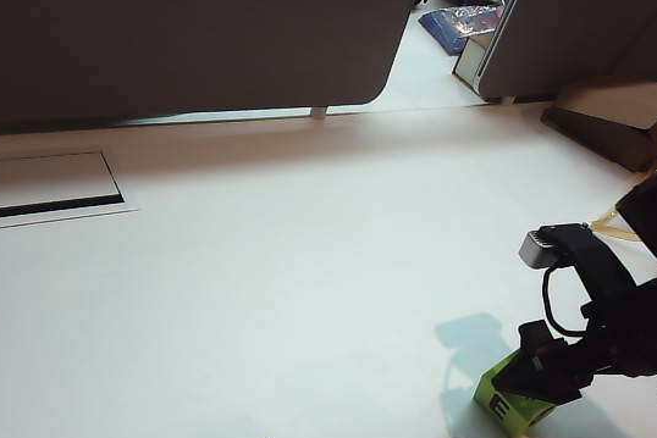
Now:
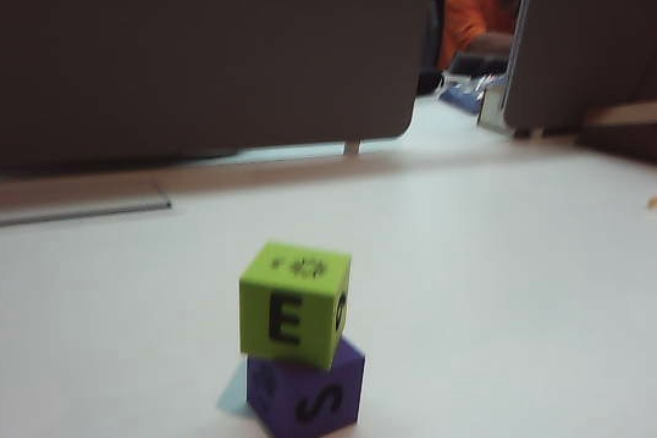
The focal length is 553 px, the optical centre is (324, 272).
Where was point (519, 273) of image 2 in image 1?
[454, 326]
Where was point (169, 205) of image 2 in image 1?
[120, 197]
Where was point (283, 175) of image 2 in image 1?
[243, 149]
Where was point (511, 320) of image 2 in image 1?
[436, 392]
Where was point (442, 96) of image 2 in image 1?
[424, 19]
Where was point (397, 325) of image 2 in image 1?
[335, 397]
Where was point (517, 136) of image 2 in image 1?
[488, 101]
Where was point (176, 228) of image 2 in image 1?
[127, 236]
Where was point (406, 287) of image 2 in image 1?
[349, 341]
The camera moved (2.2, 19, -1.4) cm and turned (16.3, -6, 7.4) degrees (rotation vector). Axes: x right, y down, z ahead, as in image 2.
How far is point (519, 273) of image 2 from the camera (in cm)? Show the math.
Match in image 1: (454, 326)
Lens distortion: small
With the camera's turn undone = (454, 326) rotated by (-16.3, 6, -7.4) degrees = (546, 475)
Disparity in y = 475 - 273 = 202 px
Pixels from centre = 475 - 272 = 203 px
Depth = (focal length * move down - pixels from centre * move ahead) / disparity = (553 * 19 - 203 * (-1.4)) / 202 = (10507 - (-284.2)) / 202 = 10791.2 / 202 = 53.4 cm
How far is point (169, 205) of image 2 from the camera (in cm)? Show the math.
Match in image 1: (120, 197)
Lens distortion: small
With the camera's turn undone = (120, 197) rotated by (-16.3, 6, -7.4) degrees = (185, 378)
Disparity in y = 378 - 205 = 173 px
Pixels from centre = 378 - 272 = 106 px
Depth = (focal length * move down - pixels from centre * move ahead) / disparity = (553 * 19 - 106 * (-1.4)) / 173 = (10507 - (-148.4)) / 173 = 10655.4 / 173 = 61.6 cm
